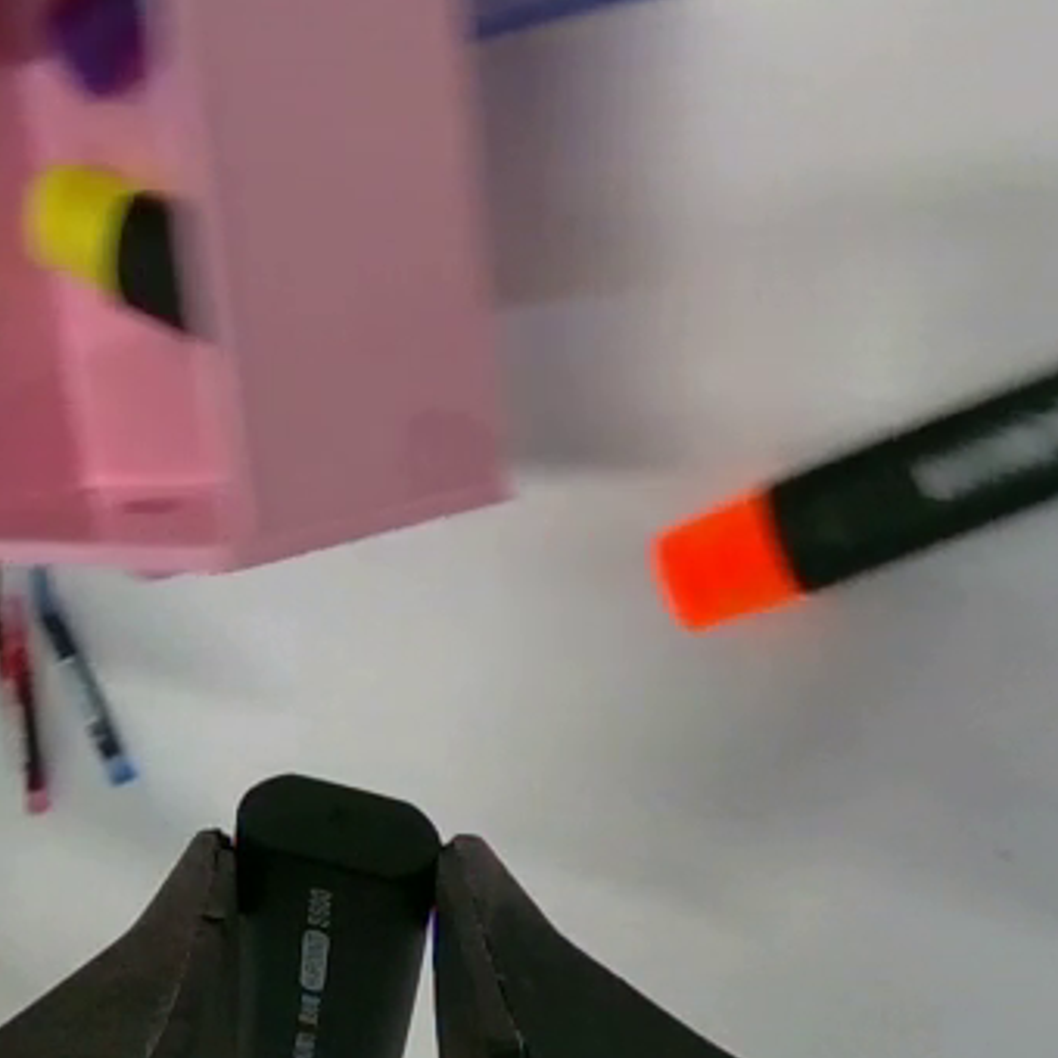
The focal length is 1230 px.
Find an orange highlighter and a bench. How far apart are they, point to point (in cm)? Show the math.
Orange highlighter: at (897, 496), depth ≈ 25.6 cm
Bench: at (972, 166), depth ≈ 24.4 cm
Difference in the image plane ≈ 6.6 cm
Depth difference = 25.6 - 24.4 = 1.2 cm
Total distance = sqrt(difference in the image plane^2 + depth difference^2) = sqrt(6.6^2 + 1.2^2) = 6.7 cm
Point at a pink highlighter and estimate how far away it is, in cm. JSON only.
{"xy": [334, 994], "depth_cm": 14.4}
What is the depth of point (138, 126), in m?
0.284
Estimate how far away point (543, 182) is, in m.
0.313
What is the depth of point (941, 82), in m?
0.245
